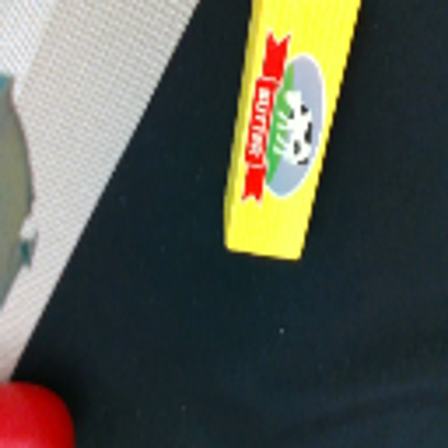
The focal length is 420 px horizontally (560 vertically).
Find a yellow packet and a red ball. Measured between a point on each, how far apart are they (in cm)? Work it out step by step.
Yellow packet: pixel (299, 50), depth ≈ 15.8 cm
Red ball: pixel (33, 414), depth ≈ 21.4 cm
Gap across the image ≈ 17.1 cm
Depth gap = 21.4 - 15.8 = 5.6 cm
Distance = √(gap across the image² + depth gap²) = √(17.1² + 5.6²) = 18.0 cm
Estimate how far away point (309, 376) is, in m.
0.243
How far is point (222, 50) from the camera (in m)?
0.175
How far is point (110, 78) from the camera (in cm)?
17.9
